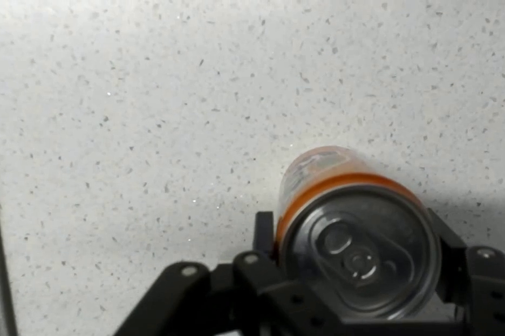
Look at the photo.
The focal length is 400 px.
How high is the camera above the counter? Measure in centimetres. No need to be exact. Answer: around 23 cm
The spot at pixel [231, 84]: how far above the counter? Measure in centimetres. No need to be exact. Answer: around 0 cm
